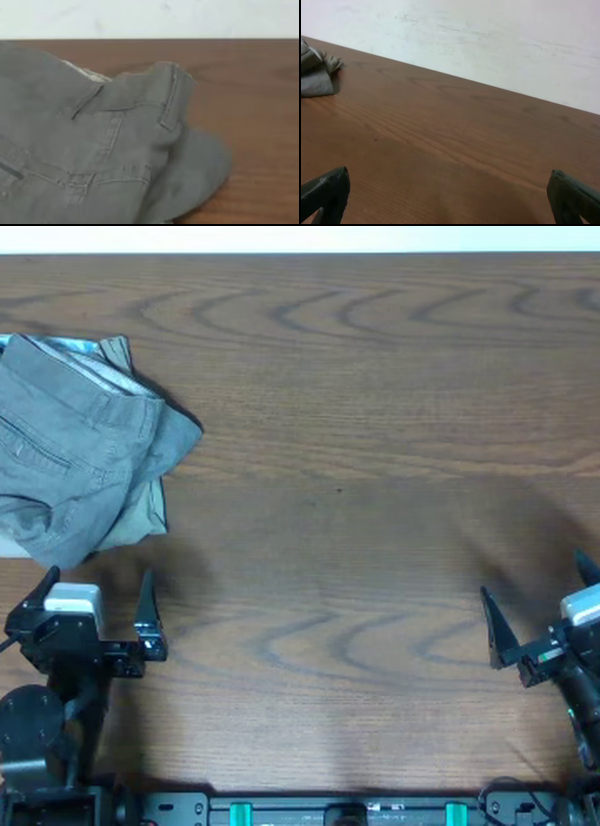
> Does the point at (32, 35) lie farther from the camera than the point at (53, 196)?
yes
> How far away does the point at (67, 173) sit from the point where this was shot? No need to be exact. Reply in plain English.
The z-distance from the camera to the point at (67, 173) is 27 cm.
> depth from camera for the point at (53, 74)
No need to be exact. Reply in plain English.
Looking through the camera, the point at (53, 74) is about 34 cm away.
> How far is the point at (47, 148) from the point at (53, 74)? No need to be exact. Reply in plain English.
The estimated distance from the point at (53, 74) to the point at (47, 148) is 8 cm.
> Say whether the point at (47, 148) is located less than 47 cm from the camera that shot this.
yes
